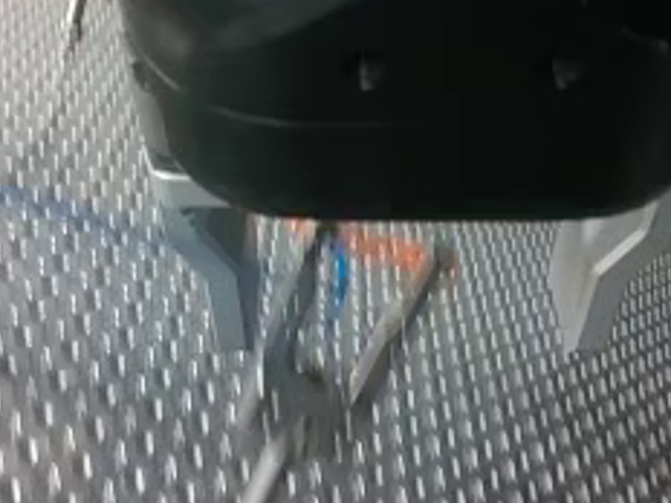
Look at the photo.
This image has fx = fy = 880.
**Does the gap between the lens and the spot at <174, 304> exceed 20 centimetres? (Y/N)**
Y.

**Calculate the distance from the spot at <209, 406> to the spot at <105, 492>.**
6.8 centimetres.

**The spot at <105, 492> is how far from the camera?**
32.6 centimetres.

**Distance, the spot at <174, 304> to the spot at <568, 359>?**
24.8 centimetres.

